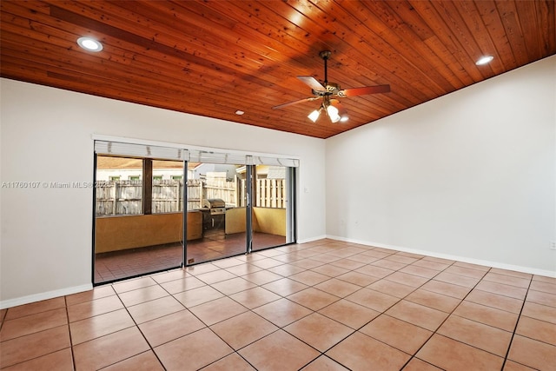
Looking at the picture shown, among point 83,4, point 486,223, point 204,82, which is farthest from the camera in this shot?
point 486,223

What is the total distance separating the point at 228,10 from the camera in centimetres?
231

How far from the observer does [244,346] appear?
2.21 metres

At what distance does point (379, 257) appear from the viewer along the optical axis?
4.94m

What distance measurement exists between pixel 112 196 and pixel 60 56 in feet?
9.88

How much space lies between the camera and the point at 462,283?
360 centimetres

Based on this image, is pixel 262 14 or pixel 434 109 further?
pixel 434 109

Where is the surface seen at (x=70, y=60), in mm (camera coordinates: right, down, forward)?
(-2212, -1336, 2770)

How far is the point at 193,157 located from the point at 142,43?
209 cm

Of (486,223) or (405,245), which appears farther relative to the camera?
(405,245)

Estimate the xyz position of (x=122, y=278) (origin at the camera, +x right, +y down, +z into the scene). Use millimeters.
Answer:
(-2305, 1382, 3855)

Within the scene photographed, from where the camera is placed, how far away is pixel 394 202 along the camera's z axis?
5.50m

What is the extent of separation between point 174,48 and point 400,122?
453cm

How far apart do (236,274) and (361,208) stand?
3373 mm

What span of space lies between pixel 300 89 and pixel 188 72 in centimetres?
161

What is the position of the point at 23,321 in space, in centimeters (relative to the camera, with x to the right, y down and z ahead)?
(-260, 139, 266)

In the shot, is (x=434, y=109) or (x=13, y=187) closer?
(x=13, y=187)

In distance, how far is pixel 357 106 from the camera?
4.86 metres

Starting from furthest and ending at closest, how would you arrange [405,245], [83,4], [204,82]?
[405,245], [204,82], [83,4]

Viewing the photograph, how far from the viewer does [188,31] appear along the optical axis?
2518mm

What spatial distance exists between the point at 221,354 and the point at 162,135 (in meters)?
3.29

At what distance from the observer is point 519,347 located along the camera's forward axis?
2166 mm

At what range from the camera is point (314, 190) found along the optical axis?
21.5 ft
